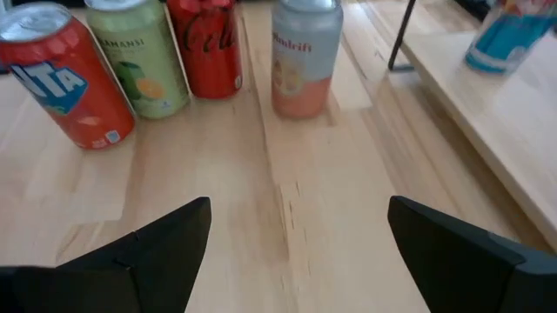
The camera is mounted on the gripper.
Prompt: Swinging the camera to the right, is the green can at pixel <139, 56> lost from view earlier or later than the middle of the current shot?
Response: earlier

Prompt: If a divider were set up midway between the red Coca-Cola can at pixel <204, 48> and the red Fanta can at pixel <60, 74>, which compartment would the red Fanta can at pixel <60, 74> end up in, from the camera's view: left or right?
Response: left

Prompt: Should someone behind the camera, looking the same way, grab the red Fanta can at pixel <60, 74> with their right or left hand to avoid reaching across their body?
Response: left

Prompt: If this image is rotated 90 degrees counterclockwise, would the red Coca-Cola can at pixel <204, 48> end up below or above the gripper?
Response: below

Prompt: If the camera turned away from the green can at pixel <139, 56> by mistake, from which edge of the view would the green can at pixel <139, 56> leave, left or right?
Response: left

